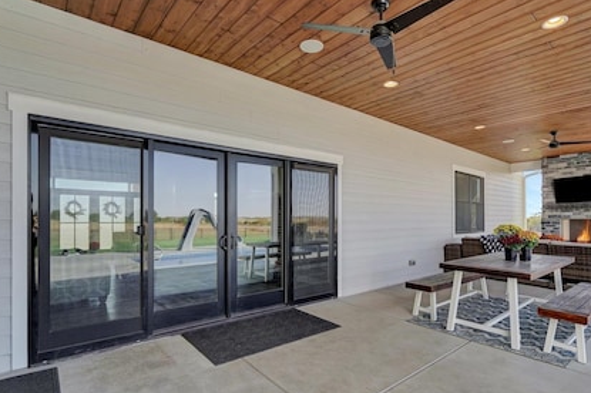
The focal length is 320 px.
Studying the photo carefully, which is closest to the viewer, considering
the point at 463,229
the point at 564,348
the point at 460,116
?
the point at 564,348

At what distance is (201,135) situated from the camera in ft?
12.9

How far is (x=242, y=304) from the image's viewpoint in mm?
4153

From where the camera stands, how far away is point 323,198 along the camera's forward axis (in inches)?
199

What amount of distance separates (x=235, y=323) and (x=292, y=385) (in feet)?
5.33

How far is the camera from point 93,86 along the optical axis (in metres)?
3.37

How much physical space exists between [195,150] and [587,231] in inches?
418

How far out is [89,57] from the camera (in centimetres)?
338

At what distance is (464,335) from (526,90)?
3599 mm

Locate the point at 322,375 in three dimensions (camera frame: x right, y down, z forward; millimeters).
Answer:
(240, 1485, 2537)

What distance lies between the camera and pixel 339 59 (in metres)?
3.87

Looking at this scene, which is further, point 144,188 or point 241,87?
point 241,87

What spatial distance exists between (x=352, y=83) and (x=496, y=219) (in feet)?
24.1

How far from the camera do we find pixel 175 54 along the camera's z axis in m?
3.86

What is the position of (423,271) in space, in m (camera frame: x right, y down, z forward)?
(2.78, 1.63, 6.58)

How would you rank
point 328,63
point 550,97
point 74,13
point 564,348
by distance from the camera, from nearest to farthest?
point 564,348 < point 74,13 < point 328,63 < point 550,97

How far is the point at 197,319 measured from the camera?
383 centimetres

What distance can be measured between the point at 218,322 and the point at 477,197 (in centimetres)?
777

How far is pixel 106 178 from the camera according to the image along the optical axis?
3440 millimetres

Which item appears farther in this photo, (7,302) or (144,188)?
(144,188)

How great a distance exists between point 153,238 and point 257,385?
1941 mm

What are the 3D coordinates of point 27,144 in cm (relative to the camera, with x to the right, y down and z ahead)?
(-227, -42, 303)

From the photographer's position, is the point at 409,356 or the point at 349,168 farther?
the point at 349,168
